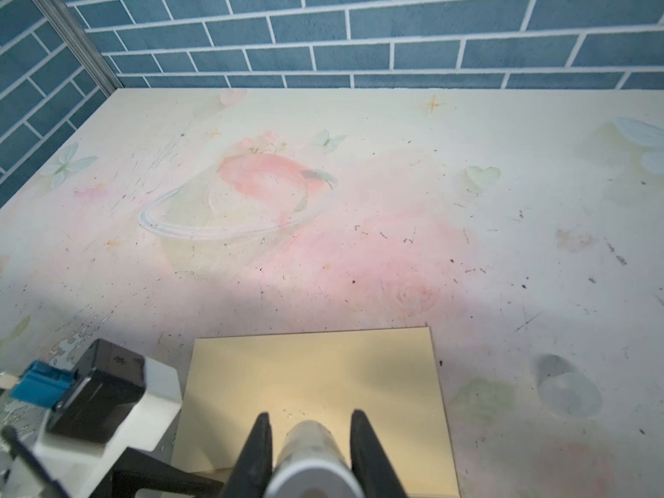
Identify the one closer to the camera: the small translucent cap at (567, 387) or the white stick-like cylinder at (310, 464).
The white stick-like cylinder

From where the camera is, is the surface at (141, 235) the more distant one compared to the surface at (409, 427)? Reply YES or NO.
YES

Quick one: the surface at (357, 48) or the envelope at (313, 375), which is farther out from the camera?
The surface at (357, 48)

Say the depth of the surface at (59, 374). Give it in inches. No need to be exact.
5 inches

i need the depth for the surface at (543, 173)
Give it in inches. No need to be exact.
13 inches

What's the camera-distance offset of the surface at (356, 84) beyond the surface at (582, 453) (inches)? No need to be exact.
11 inches

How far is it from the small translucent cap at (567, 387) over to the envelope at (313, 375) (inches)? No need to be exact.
7 inches

